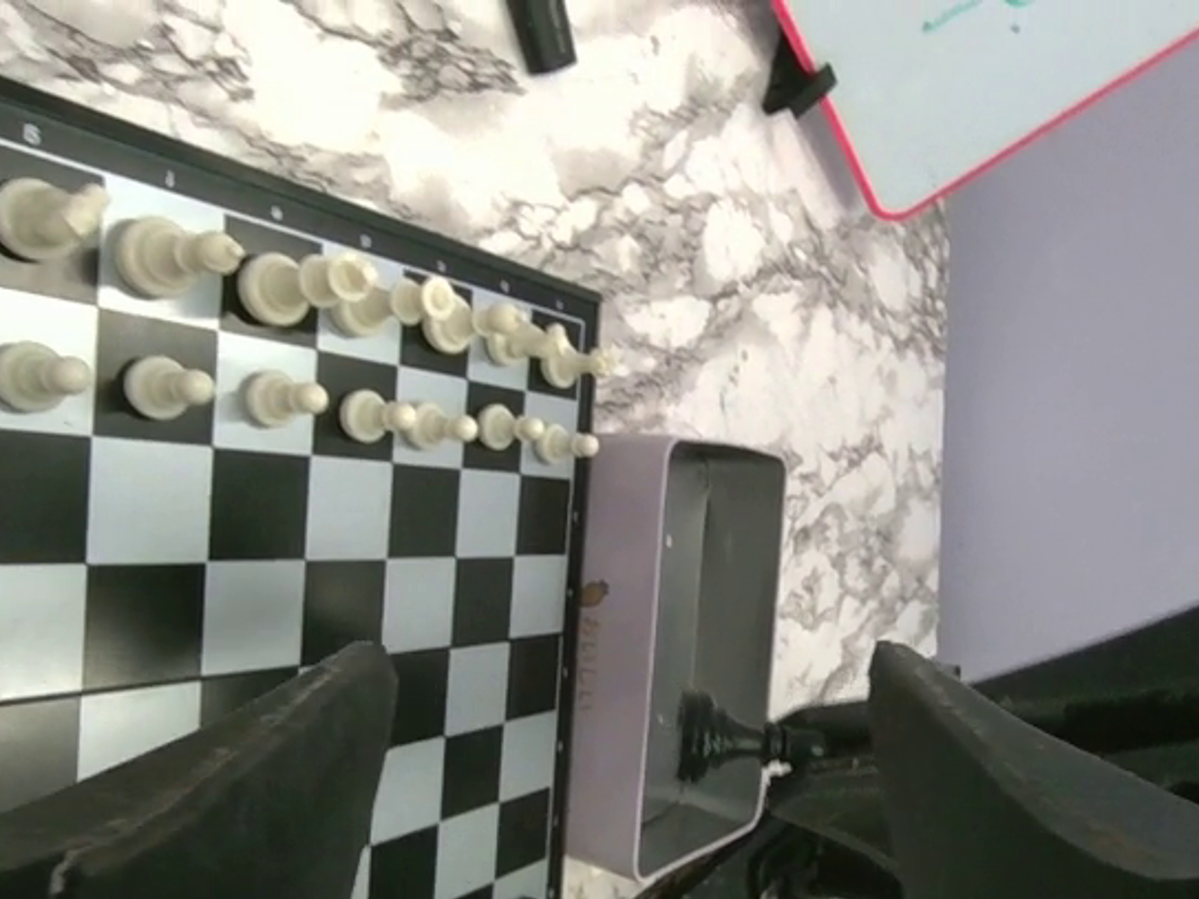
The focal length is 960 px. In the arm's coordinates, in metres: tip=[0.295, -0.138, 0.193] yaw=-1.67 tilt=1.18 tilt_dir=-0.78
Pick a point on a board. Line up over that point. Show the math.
Board: at (36, 584)
Going straight down, the gripper lands at: (98, 594)
Gap right in the image ~ -0.014 m
Gap up in the image ~ 0.004 m
Image right, in the arm's axes = (cos(yaw), sin(yaw)) = (cos(-1.67), sin(-1.67)) = (-0.099, -0.995)
Image up, in the arm's axes = (-sin(yaw), cos(yaw)) = (0.995, -0.099)
Move = gap right * image right + gap up * image up = -0.014 * (-0.099, -0.995) + 0.004 * (0.995, -0.099) = (0.005, 0.014) m
New position = tip + move = (0.295, -0.138) + (0.005, 0.014) = (0.300, -0.124) m
Length of the move = sqrt(0.005**2 + 0.014**2) = 0.015 m
Already lined up (within 0.02 m)? 0.015 < 0.02, so yes
